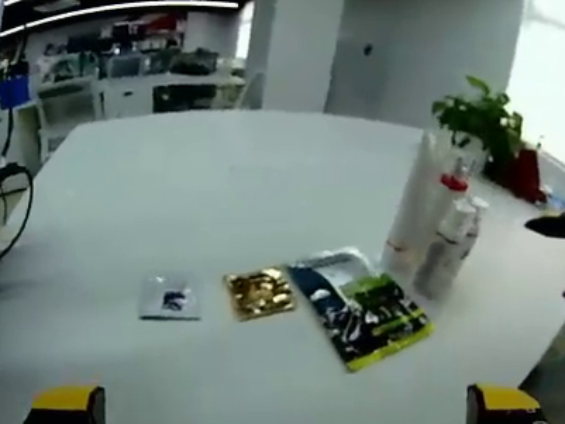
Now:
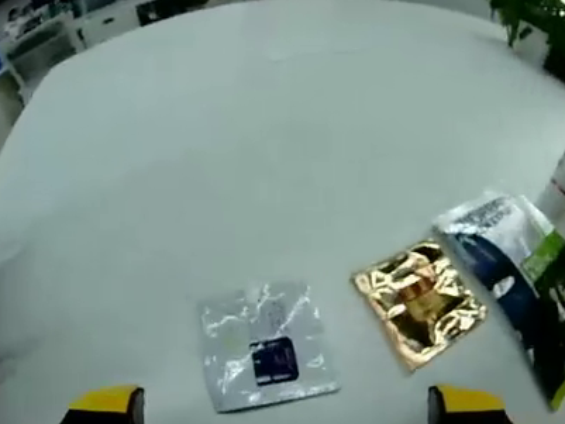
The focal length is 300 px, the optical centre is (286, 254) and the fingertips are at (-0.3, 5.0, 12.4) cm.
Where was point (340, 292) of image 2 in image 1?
[215, 282]
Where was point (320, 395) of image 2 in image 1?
[190, 319]
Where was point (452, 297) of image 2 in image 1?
[279, 295]
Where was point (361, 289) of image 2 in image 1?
[227, 282]
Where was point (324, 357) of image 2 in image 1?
[197, 305]
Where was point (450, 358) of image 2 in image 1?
[266, 320]
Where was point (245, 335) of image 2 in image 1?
[163, 288]
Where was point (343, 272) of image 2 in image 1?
[220, 274]
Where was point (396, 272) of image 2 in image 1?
[250, 279]
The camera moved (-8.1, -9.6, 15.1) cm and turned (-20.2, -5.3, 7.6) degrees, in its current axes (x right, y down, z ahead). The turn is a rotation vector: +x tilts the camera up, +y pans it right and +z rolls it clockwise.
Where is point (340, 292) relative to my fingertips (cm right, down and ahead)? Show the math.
Match in image 1: (215, 282)
Lens distortion: small
Corrected for the turn = (215, 282) rotated by (20.2, 5.3, -7.6) degrees = (240, 183)
Disparity in y = 183 - 292 = -109 px
Pixels from centre = 183 - 254 = -71 px
Depth = (focal length × move down - pixels from centre × move ahead) / disparity = (300 × (-9.6) - (-71) × 15.1) / (-109) = (-2880 - (-1072.1)) / (-109) = -1807.9 / (-109) = 16.6 cm
Right of the camera = (x - centre x) × depth / focal length = (340 - 286) × 16.6 / 300 = 3.0 cm
Down from the camera = (y - centre y) × depth / focal length = (292 - 254) × 16.6 / 300 = 2.1 cm
From the fingertips = (right, down, depth) - fingertips = (3.0, 2.1, 16.6) - (-0.3, 5.0, 12.4) = (3.3, -2.9, 4.2) cm
Is that point where the fingertips would close? no
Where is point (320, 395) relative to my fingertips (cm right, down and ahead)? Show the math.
Match in image 1: (190, 319)
Lens distortion: significant, but it mostly cancels in the depth
Corrected for the turn = (190, 319) rotated by (20.2, 5.3, -7.6) degrees = (224, 222)
Disparity in y = 222 - 395 = -173 px
Pixels from centre = 222 - 254 = -32 px
Depth = (focal length × move down - pixels from centre × move ahead) / disparity = (300 × (-9.6) - (-32) × 15.1) / (-173) = (-2880 - (-483.2)) / (-173) = -2396.8 / (-173) = 13.9 cm
Right of the camera ≈ 1.7 cm
Down from the camera ≈ 7.1 cm
From the fingertips = (right, down, depth) - fingertips = (1.7, 7.1, 13.9) - (-0.3, 5.0, 12.4) = (2.0, 2.1, 1.5) cm
Is that point where the fingertips would close? no
